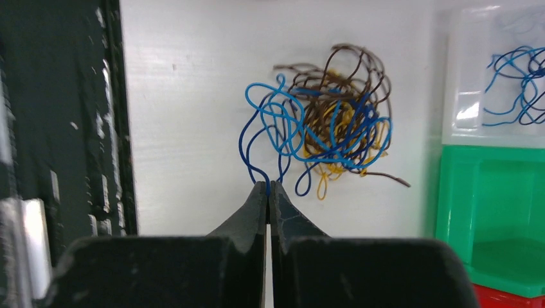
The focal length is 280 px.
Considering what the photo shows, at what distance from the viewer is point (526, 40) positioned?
0.30 metres

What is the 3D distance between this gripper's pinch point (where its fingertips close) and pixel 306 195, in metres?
0.10

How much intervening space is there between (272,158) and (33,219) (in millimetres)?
171

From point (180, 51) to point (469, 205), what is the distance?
27.4cm

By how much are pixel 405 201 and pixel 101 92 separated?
0.28 metres

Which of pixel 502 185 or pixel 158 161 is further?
pixel 502 185

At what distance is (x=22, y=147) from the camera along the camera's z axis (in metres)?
0.18

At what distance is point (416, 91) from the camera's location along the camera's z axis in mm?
270

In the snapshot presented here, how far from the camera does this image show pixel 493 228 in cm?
31.4

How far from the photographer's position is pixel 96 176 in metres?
0.19

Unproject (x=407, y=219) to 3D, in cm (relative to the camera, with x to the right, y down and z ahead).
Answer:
(13.8, 6.6, 27.9)

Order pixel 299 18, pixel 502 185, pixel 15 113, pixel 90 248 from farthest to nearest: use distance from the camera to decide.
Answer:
pixel 502 185 → pixel 299 18 → pixel 15 113 → pixel 90 248

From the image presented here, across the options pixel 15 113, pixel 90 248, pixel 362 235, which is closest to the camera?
pixel 90 248

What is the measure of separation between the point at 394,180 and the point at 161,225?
0.21m

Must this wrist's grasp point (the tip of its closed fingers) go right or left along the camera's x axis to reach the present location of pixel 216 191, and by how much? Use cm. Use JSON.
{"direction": "left", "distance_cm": 4.1}

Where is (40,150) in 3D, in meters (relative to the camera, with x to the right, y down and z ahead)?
(-0.152, -0.003, 0.181)

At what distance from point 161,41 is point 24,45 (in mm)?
82

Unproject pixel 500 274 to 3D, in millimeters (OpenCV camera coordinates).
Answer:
(198, 103, 238)

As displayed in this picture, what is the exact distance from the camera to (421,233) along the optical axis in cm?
28.6

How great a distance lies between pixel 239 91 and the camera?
219 mm

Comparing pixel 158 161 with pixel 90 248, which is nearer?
pixel 90 248

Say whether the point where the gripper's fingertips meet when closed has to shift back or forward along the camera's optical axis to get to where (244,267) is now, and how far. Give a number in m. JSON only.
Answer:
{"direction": "back", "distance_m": 0.104}

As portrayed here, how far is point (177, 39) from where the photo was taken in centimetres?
20.3

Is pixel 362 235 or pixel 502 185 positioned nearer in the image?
pixel 362 235

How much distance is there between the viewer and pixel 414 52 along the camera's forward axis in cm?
26.6

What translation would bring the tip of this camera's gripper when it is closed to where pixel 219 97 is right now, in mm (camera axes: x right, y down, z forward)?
(-38, -61, 65)

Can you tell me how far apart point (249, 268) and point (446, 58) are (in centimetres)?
28.4
